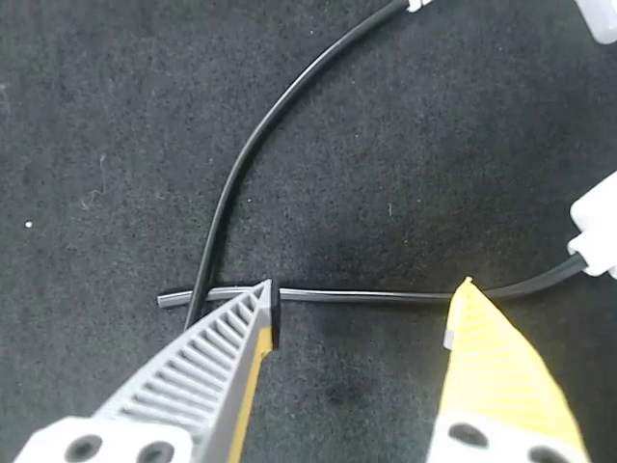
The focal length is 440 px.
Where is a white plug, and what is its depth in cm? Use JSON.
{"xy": [594, 211], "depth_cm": 12.6}
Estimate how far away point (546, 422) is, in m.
0.074
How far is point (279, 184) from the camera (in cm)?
14.7
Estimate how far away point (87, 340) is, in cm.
15.6
